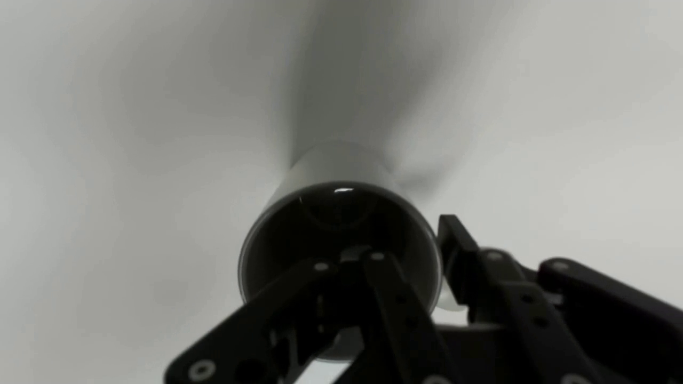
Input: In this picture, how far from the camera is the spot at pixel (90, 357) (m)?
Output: 0.330 metres
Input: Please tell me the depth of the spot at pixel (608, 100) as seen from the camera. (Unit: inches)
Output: 10.5 inches
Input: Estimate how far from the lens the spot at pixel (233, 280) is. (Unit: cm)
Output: 30.8 centimetres
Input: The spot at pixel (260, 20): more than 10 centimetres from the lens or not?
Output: yep
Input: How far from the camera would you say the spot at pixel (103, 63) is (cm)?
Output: 25.4 centimetres
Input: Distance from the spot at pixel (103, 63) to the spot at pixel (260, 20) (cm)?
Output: 10.7 centimetres
